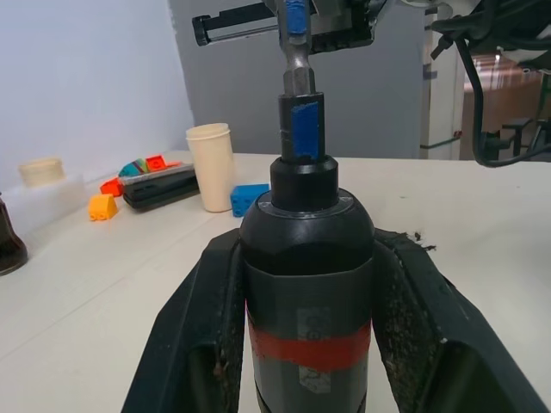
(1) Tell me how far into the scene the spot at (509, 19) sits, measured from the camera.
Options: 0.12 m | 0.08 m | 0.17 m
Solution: 0.17 m
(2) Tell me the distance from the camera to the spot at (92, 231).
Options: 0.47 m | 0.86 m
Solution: 0.47 m
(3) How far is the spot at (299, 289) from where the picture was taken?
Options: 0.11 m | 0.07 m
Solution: 0.07 m
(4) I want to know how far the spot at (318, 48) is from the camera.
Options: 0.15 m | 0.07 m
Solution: 0.15 m
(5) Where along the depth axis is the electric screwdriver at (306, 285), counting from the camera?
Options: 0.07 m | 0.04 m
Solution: 0.07 m
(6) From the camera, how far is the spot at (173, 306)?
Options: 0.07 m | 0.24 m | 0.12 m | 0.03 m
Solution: 0.07 m
